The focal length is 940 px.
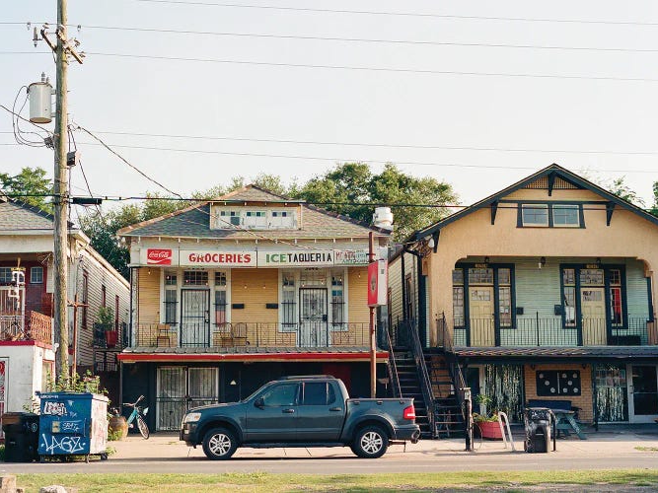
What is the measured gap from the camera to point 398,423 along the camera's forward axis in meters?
21.3

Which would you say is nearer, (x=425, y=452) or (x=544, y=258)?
(x=425, y=452)

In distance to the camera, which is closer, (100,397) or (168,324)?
(100,397)

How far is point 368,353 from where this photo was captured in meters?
30.6

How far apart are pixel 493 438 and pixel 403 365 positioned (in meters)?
5.06

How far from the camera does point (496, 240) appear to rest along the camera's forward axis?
32.0m

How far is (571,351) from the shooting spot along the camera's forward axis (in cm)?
3043

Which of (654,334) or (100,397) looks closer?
(100,397)

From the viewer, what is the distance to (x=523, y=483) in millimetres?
14893

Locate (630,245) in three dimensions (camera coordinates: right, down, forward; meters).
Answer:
(10.43, -0.05, 32.49)

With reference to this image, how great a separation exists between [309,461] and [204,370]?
40.2 feet

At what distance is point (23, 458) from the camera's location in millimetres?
21454

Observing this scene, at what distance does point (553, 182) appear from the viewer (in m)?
32.4

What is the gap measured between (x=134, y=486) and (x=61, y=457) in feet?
24.3

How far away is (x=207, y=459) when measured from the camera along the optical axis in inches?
839

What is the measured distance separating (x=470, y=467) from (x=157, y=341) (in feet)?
53.2

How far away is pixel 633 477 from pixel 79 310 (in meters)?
23.0

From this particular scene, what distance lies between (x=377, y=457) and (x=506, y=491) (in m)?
7.77

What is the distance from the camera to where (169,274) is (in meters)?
32.7

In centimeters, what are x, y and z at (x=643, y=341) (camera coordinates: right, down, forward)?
(1099, 332, 3283)

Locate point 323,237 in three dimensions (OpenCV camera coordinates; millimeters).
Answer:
(-200, -316, 31799)
